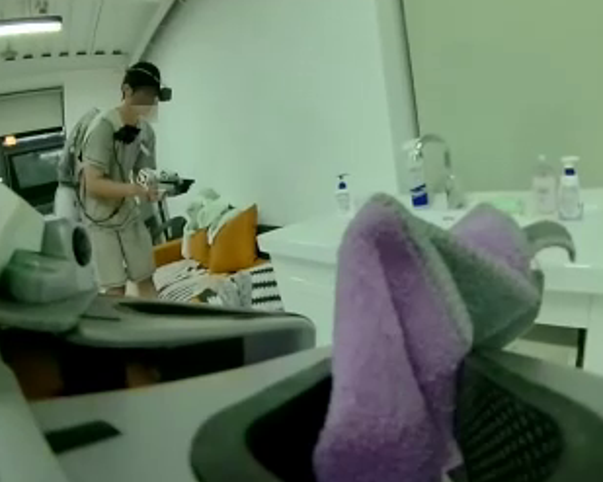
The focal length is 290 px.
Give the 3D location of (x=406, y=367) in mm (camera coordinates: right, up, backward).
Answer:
(28, -38, -80)

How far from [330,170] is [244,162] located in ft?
2.634

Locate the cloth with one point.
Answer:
[399,358]

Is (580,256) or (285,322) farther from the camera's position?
(580,256)

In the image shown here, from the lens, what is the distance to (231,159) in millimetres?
2107

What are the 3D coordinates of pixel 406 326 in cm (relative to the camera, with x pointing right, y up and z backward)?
(3.0, -2.6, -8.4)

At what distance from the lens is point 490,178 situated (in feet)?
3.090

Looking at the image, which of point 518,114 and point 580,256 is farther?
point 518,114

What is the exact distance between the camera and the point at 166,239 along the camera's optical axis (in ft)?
11.349

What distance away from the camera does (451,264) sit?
0.087 metres

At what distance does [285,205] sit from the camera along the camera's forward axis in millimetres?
1728

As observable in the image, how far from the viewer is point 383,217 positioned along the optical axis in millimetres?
86

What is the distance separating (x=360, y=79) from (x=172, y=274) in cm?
187.0

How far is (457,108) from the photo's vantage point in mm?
953

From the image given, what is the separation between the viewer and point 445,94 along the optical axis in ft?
3.183

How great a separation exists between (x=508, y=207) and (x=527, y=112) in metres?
0.424

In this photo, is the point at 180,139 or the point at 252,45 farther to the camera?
the point at 180,139

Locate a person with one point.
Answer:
(127, 182)

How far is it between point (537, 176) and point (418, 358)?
82.7 cm
